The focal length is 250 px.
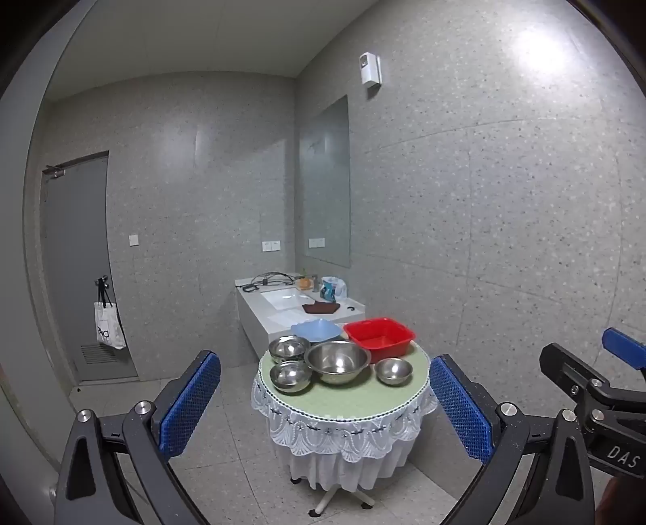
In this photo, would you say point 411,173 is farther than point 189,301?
No

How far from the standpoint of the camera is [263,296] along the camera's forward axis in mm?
1861

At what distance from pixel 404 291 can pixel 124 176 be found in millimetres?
2318

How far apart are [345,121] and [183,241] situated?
1.590 meters

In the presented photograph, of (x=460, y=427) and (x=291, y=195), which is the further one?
(x=291, y=195)

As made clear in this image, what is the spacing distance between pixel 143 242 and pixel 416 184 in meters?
2.067

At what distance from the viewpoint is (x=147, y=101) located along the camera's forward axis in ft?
4.528

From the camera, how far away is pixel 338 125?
57.28 inches

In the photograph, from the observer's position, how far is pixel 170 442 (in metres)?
0.063

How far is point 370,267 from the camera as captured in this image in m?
1.402

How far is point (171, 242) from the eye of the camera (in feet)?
6.015

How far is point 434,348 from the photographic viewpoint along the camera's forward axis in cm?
103.9

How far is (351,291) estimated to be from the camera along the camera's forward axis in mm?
1619

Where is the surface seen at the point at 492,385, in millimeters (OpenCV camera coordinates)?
(670, 412, 758)

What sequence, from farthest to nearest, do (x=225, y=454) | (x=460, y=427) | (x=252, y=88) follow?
(x=252, y=88) > (x=225, y=454) > (x=460, y=427)

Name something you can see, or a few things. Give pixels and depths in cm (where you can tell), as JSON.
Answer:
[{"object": "blue plastic bowl", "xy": [316, 329], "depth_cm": 101.1}, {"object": "red plastic basin", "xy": [380, 337], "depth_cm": 99.9}, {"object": "grey door", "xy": [76, 266]}, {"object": "small round table", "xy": [355, 404], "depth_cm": 62.1}, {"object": "white sink counter", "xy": [279, 311], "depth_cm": 154.9}, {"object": "large steel bowl", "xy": [337, 360], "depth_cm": 78.9}]

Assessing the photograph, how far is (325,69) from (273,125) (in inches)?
30.21

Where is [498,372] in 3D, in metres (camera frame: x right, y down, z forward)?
(0.670, 0.346, 0.735)
